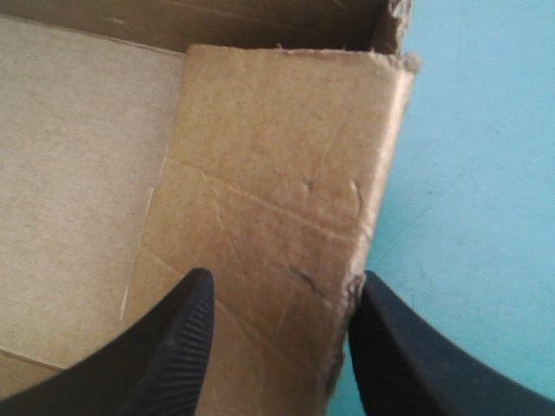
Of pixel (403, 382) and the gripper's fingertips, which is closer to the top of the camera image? the gripper's fingertips
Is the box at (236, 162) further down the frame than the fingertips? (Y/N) N
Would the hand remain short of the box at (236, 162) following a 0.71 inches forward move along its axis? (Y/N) Y
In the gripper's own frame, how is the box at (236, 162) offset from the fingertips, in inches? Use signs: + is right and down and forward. -0.6, -1.2, 1.4
